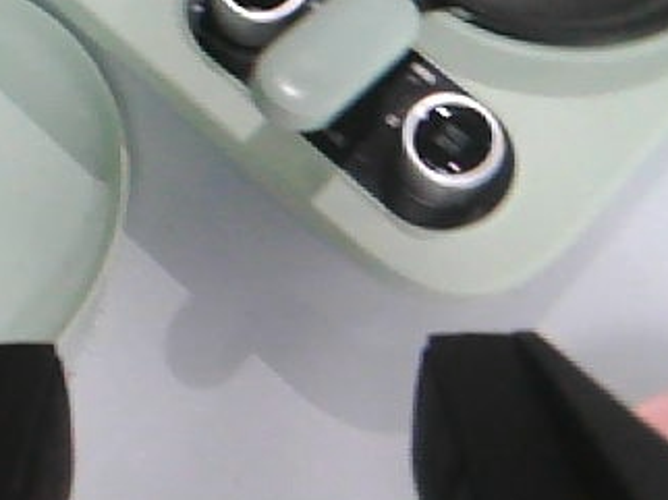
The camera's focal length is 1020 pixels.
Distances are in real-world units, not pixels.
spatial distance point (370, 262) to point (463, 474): 25.0cm.
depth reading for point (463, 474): 9.4cm.
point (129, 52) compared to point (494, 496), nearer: Point (494, 496).
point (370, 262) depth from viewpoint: 34.3cm.
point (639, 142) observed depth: 35.7cm.
